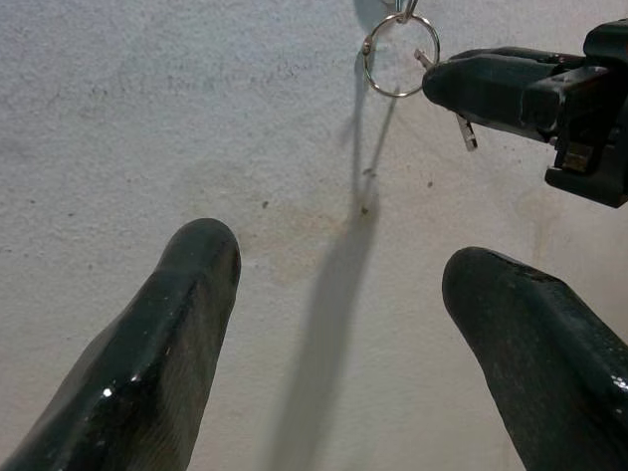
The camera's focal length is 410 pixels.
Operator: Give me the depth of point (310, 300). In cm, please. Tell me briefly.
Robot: About 28 centimeters.
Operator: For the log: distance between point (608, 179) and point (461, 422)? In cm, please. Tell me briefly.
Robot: Close to 34 centimeters.
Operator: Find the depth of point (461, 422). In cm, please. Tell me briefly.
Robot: Its depth is about 40 centimeters.
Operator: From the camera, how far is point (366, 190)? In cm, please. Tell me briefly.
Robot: Roughly 27 centimeters.
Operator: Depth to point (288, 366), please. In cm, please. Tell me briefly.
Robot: Depth: 29 centimeters.
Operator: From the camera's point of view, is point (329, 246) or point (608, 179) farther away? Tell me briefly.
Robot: Point (329, 246) is farther.
